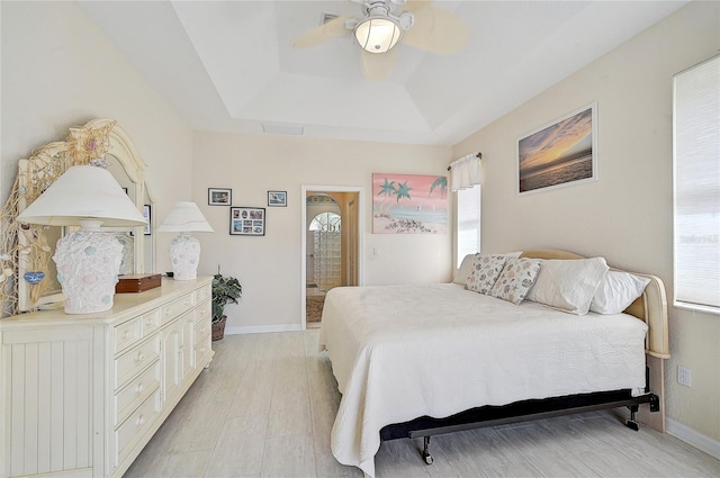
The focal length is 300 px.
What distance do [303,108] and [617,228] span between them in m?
3.23

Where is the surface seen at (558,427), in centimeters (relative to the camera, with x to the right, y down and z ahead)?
(130, 123, 197)

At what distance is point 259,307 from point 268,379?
150 centimetres

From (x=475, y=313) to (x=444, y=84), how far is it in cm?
241

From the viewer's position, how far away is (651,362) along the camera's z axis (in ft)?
6.54

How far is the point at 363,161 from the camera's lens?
4.31 m

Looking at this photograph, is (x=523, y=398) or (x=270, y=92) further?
(x=270, y=92)

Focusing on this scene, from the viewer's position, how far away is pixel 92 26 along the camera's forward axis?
1.96 m

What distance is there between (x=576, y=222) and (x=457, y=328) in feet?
5.66

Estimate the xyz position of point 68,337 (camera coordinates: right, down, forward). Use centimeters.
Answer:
(-124, 42, 128)

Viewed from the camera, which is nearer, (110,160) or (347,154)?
(110,160)

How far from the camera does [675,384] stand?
6.26ft

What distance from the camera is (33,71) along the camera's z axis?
1532mm

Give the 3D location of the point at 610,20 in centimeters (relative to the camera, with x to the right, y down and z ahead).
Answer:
(168, -146, 202)

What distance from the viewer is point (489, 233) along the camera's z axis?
3.77m

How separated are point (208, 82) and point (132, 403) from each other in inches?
99.1

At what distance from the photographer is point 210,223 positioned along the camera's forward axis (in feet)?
12.8

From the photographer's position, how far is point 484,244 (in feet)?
12.7

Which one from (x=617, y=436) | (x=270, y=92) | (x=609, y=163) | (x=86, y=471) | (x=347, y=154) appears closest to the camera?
(x=86, y=471)

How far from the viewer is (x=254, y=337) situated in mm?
3775

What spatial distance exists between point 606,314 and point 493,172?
215cm

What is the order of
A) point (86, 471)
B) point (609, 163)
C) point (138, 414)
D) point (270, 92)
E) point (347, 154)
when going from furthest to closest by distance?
point (347, 154) > point (270, 92) > point (609, 163) > point (138, 414) > point (86, 471)

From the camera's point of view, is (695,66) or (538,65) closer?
(695,66)
